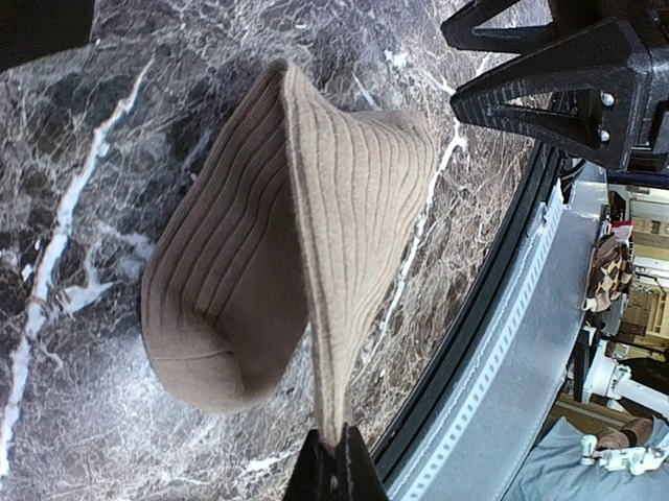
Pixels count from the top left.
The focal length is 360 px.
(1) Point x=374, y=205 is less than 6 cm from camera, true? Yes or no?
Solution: No.
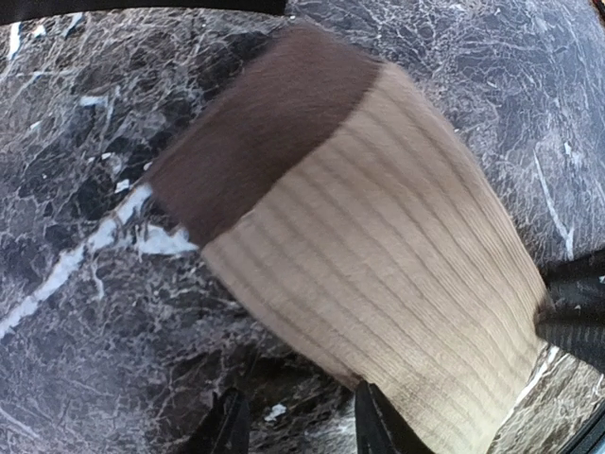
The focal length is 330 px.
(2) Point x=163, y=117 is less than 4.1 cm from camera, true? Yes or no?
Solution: No.
